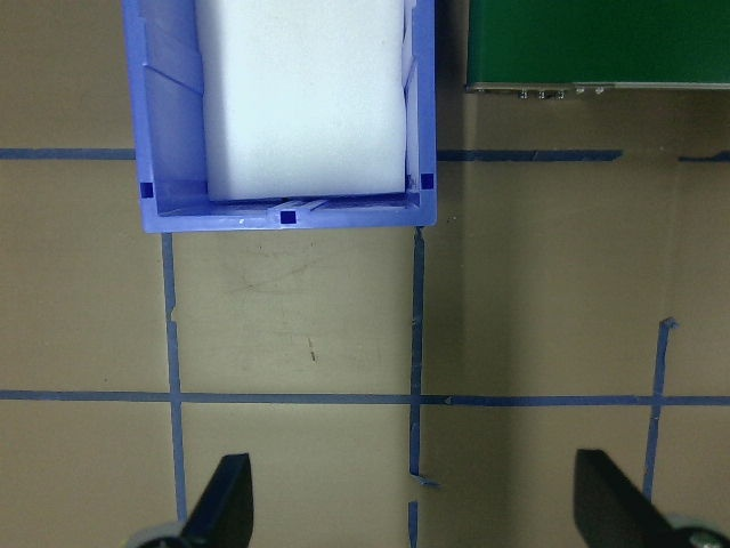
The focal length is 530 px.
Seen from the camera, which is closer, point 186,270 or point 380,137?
point 380,137

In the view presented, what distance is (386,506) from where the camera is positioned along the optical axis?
0.55 metres

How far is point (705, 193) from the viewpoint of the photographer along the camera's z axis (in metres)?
0.48

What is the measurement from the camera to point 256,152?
0.45 metres

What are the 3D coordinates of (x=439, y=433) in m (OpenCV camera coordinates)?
(0.071, 0.160, 0.531)

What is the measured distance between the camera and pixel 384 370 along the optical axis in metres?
0.52

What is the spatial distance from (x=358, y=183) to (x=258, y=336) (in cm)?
18.2

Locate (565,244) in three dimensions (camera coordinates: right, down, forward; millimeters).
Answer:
(183, -28, 495)

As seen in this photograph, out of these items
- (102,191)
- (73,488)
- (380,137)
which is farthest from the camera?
(73,488)

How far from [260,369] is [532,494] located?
30.5 centimetres

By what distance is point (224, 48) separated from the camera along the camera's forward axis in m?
0.44

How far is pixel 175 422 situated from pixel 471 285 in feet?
1.08

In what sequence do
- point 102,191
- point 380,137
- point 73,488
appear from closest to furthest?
point 380,137 < point 102,191 < point 73,488

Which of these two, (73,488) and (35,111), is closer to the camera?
(35,111)

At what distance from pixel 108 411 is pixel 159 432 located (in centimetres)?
5.4

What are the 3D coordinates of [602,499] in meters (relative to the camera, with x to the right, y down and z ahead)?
(0.054, 0.052, 0.123)

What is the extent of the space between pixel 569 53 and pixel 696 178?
18.6 cm

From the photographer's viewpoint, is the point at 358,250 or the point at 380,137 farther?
the point at 358,250

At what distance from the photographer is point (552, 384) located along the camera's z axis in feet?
1.70

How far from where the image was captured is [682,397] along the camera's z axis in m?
0.52

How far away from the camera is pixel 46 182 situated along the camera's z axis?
495 mm

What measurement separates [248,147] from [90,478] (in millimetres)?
384

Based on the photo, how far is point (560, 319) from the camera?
0.51 metres
